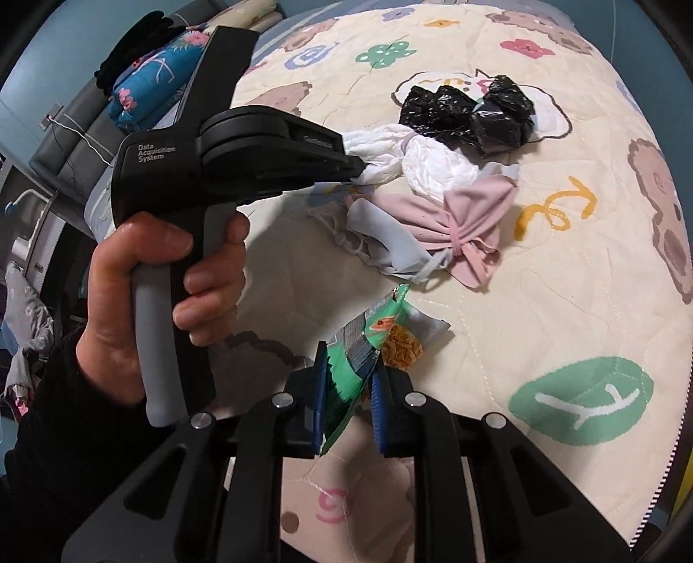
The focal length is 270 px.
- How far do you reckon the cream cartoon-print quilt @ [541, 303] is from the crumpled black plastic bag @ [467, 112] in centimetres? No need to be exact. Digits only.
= 16
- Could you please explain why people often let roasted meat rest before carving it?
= Resting helps the meat keep more of its juices when it is cut.
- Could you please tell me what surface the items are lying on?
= They are lying on a cream quilt with cartoon prints, spread over a bed.
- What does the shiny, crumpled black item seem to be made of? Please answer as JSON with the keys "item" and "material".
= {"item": "shiny, crumpled black item", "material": "thin plastic"}
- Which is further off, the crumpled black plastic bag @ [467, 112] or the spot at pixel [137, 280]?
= crumpled black plastic bag @ [467, 112]
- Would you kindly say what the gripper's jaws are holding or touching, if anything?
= The jaws are at a torn, mostly green wrapper that they appear to be gripping.
